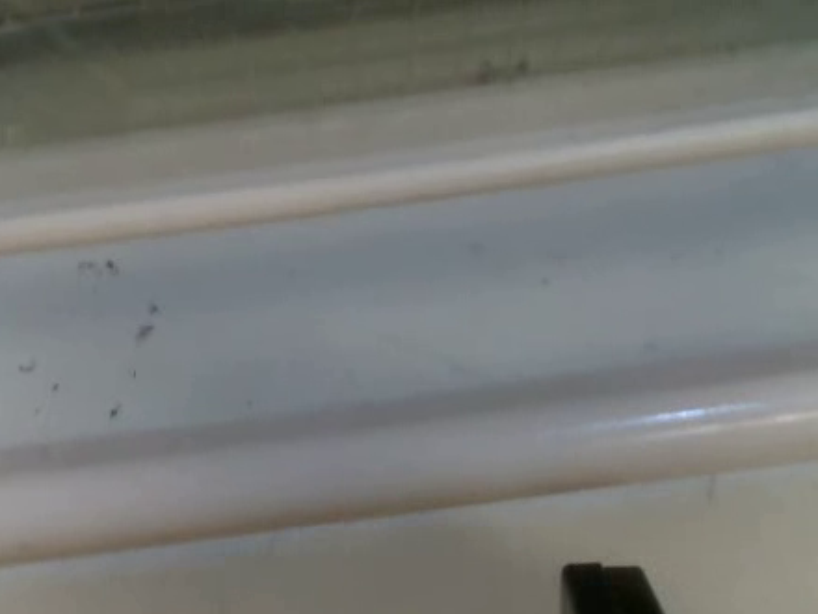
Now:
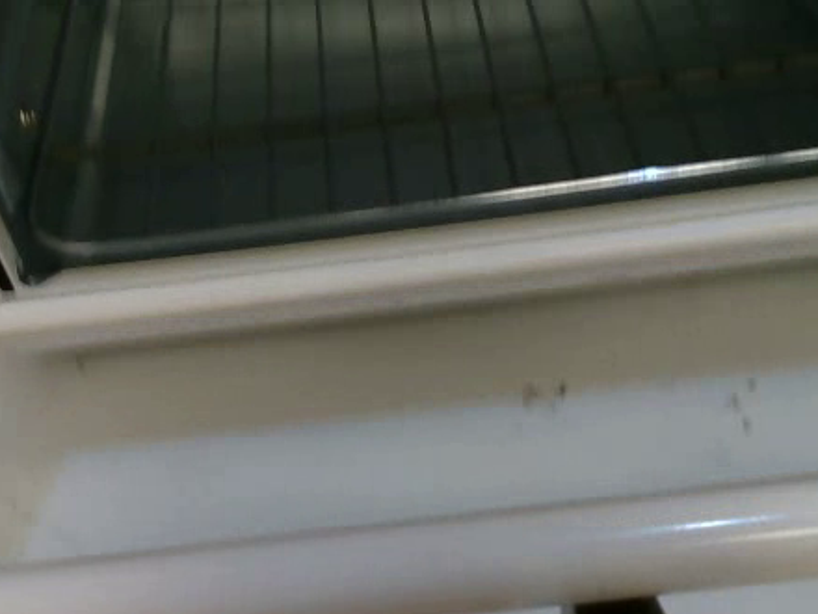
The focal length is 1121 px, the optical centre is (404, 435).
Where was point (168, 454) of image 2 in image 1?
[86, 152]
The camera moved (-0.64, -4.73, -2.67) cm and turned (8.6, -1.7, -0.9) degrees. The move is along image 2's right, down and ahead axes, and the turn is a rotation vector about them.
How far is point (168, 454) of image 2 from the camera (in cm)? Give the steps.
Match in image 1: (86, 152)
Lens distortion: small
Corrected for the turn = (86, 152) rotated by (-8.6, 1.7, 0.9) degrees = (132, 323)
Disparity in y = 323 − 454 = -131 px
Pixels from centre = 323 − 435 = -112 px
Depth = (focal length × move down − pixels from centre × move ahead) ÷ disparity = (1121 × (-4.73) − (-112) × (-2.67)) ÷ (-131) = (-5302.33 − 299.04) ÷ (-131) = -5601.37 ÷ (-131) = 42.8 cm
